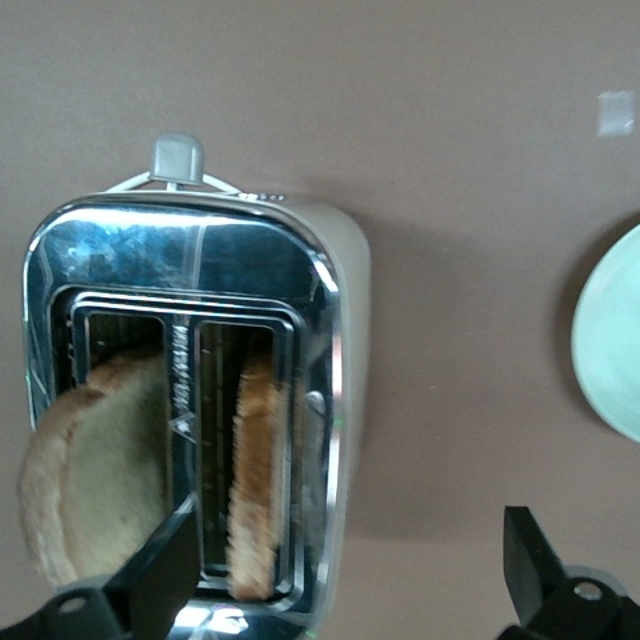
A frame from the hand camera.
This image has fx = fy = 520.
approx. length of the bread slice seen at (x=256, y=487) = 118 millimeters
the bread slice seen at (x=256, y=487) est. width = 21 millimeters
